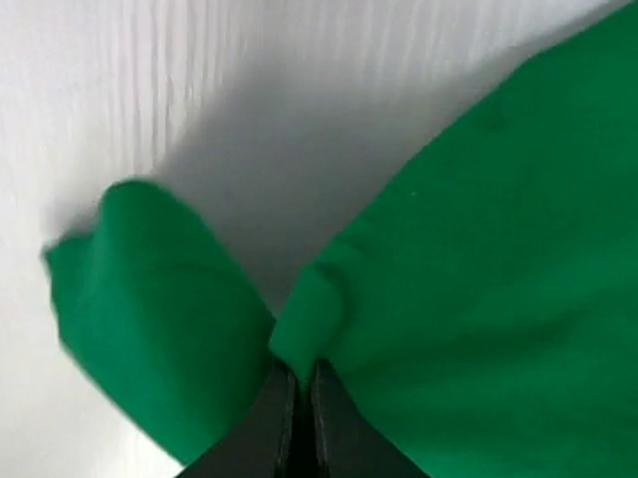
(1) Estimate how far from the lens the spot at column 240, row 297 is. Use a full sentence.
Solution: Looking through the camera, the spot at column 240, row 297 is about 183 mm away.
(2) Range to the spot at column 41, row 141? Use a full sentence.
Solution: The camera sees the spot at column 41, row 141 at a depth of 229 mm.
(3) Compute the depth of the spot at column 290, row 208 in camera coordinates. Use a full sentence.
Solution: From the lens, the spot at column 290, row 208 is about 225 mm away.
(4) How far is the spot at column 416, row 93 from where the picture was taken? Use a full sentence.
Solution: The camera is separated from the spot at column 416, row 93 by 202 mm.
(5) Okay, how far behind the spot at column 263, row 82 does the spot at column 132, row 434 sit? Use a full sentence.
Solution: The distance from the camera to the spot at column 132, row 434 exceeds that to the spot at column 263, row 82 by 79 mm.
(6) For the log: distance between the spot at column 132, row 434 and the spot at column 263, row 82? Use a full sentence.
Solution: Measured in 3D, the distance from the spot at column 132, row 434 to the spot at column 263, row 82 is 162 mm.
